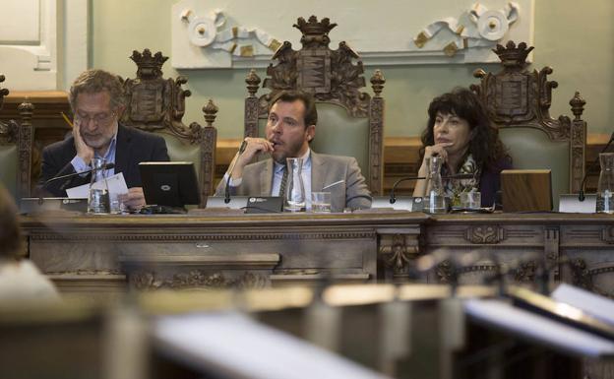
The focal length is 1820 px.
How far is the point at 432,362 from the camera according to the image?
256cm

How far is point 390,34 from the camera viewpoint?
386 inches

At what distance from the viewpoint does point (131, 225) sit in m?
6.20

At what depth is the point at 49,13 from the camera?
10084 millimetres

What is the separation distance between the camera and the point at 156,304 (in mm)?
1842

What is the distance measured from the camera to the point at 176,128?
8.64 meters

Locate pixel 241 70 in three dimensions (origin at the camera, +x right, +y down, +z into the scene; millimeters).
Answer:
(-361, -656, 10059)

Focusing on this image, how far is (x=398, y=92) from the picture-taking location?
9875 mm

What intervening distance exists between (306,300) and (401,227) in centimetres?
395

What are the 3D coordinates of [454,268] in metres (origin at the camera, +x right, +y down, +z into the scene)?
(0.23, 0.12, 2.82)

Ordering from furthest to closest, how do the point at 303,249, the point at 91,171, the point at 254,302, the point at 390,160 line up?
the point at 390,160 → the point at 91,171 → the point at 303,249 → the point at 254,302

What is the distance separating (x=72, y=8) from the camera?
1021 centimetres

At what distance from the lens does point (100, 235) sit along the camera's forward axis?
6.19 meters

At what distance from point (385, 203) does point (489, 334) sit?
4284 millimetres

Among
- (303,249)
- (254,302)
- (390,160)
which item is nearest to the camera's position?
(254,302)

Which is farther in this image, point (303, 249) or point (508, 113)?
point (508, 113)

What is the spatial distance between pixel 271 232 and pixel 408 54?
3.85 m

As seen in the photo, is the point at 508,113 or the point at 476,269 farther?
the point at 508,113

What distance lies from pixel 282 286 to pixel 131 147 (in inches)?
92.9

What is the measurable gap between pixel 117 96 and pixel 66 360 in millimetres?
6652

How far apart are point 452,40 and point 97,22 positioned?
2.03 m

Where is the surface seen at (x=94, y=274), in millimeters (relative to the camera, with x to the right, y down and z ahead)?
(-709, 283, 6096)

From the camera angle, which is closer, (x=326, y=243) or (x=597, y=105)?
(x=326, y=243)
